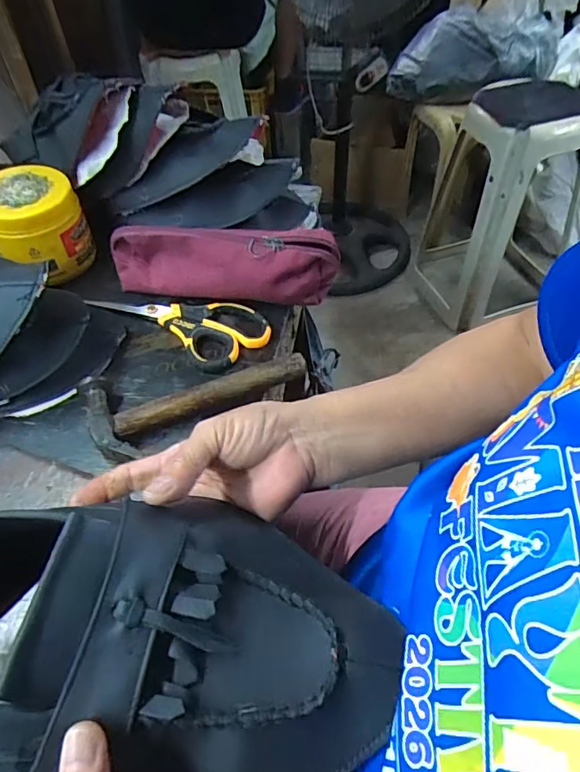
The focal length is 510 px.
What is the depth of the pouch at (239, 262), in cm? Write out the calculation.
Edge pixels: (113, 263), (339, 266)
Real size across the view ≈ 22.7 cm
Size in the image = √((339 - 113)² + (266 - 263)²) = 226 px
Depth = focal length · real size / size in the image = 510 · 22.7 / 226 = 51.2 cm
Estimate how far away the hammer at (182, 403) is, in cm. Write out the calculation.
Edge pixels: (85, 406), (304, 379)
Real size across the view ≈ 19.2 cm
Size in the image = √((304 - 85)² + (406 - 379)²) = 221 px
Depth = focal length · real size / size in the image = 510 · 19.2 / 221 = 44.3 cm
